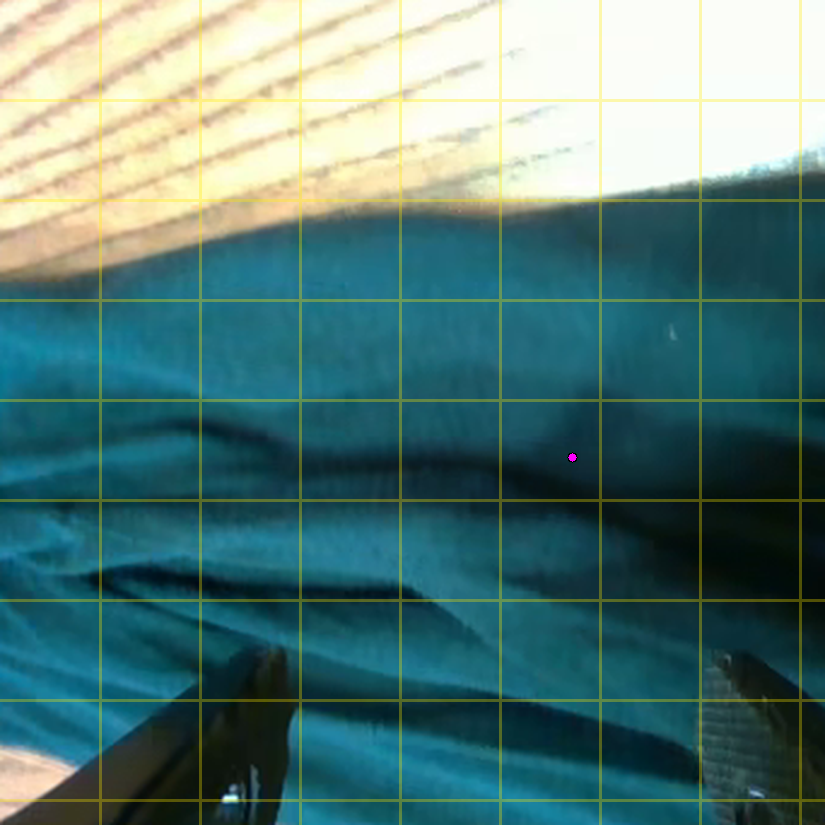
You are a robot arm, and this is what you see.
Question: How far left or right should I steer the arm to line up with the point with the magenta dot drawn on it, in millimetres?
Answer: right 15 millimeters

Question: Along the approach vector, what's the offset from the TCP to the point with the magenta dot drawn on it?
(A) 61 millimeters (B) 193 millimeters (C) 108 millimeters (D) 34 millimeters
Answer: (A) 61 millimeters

